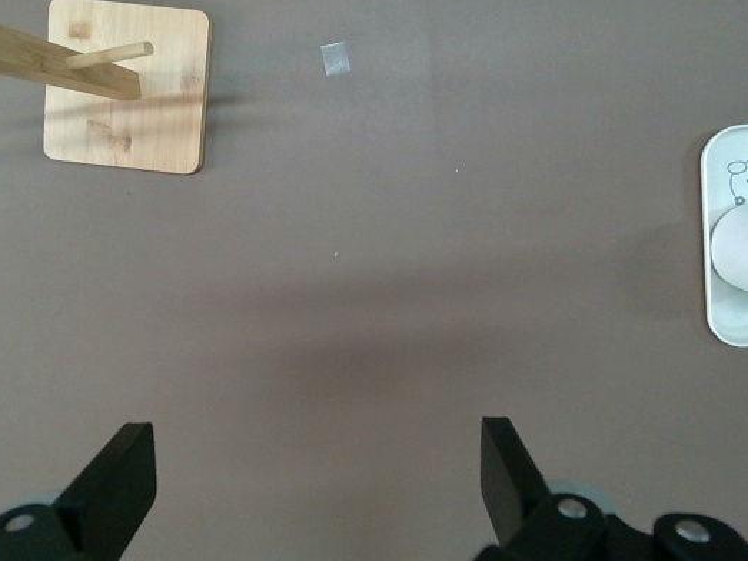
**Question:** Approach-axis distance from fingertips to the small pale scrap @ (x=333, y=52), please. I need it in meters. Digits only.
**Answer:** 0.399

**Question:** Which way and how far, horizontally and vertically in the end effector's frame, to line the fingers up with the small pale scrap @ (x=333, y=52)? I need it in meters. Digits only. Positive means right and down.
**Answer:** [-0.013, -0.196]

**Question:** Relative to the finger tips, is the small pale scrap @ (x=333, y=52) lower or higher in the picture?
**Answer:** higher

